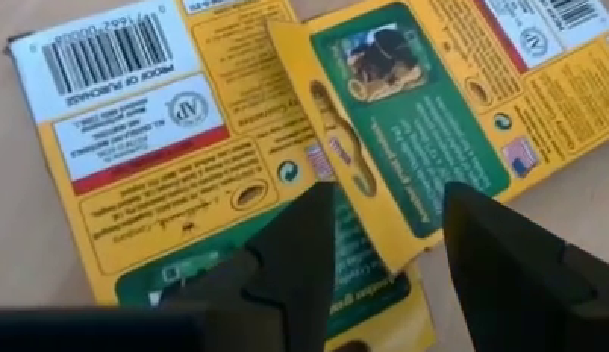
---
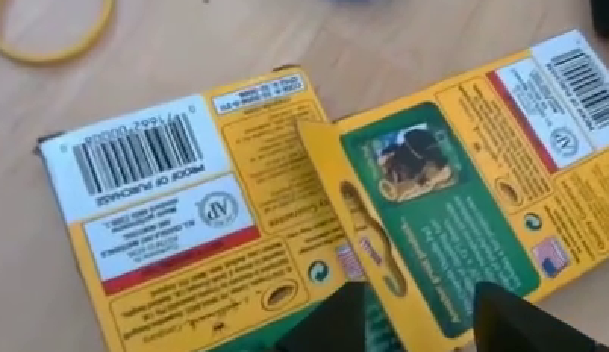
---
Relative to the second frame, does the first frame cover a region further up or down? Down
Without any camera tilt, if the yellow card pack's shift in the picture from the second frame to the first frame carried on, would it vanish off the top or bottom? Top
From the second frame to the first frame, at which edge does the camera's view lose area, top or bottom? Top
